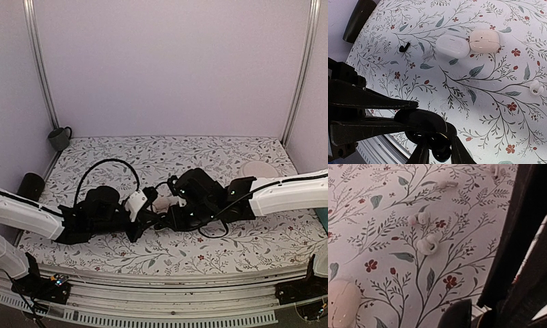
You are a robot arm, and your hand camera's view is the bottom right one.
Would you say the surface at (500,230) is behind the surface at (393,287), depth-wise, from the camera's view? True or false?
true
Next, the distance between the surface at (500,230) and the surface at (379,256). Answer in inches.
6.2 inches
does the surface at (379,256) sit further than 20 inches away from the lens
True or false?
false
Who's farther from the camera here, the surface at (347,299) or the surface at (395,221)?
the surface at (395,221)
